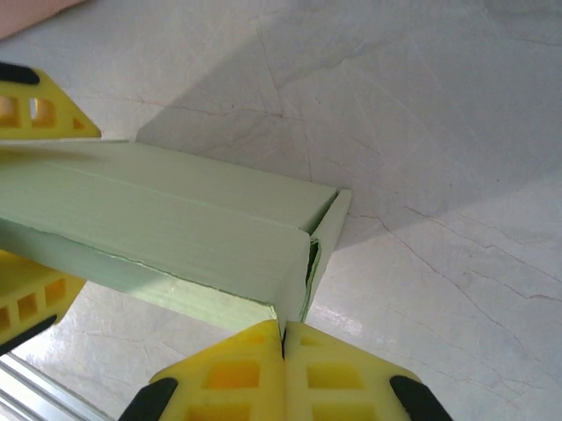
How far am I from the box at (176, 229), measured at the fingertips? 1.9 inches
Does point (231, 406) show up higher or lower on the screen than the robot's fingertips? lower
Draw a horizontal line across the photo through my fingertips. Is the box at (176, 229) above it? yes
